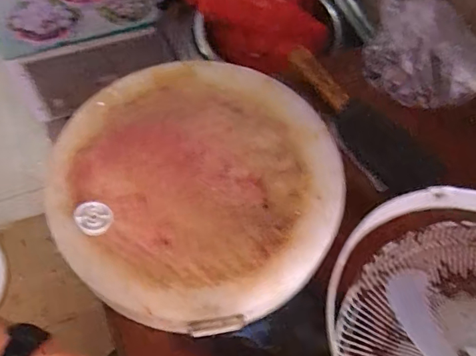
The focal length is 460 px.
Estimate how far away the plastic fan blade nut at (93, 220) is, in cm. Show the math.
Endpoints: (73, 217), (113, 217)
True span ≈ 5.4 cm
Span in pixels = 113 − 73 = 40 px
Distance = focal length × true span / span in pixels = 460 × 5.4 / 40 = 62.1 cm
